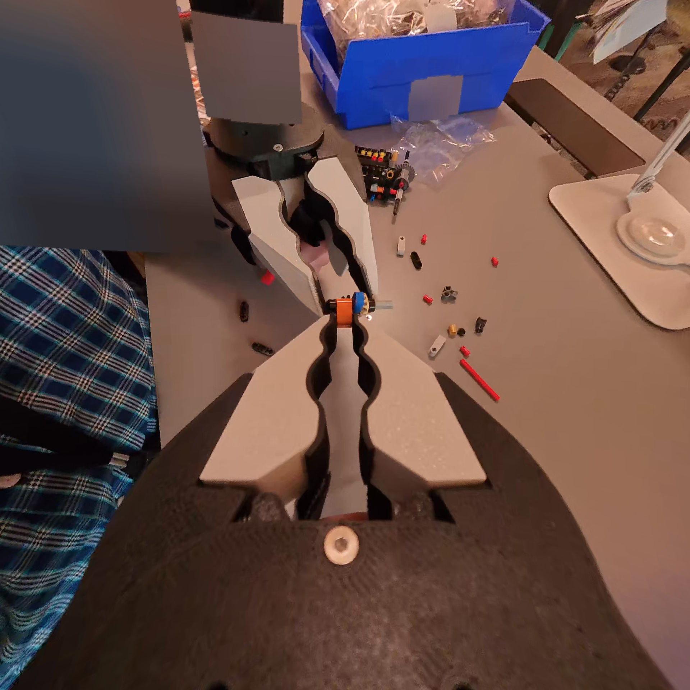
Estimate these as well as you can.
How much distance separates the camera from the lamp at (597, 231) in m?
0.355 meters

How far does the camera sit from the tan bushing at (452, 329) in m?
0.286 meters

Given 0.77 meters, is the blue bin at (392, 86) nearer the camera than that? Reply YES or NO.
YES

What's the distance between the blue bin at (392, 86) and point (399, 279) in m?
0.290 meters

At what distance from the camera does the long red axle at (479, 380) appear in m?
0.268 meters

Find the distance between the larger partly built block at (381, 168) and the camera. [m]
0.358 meters

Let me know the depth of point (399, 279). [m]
0.321 meters

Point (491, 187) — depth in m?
0.392 meters

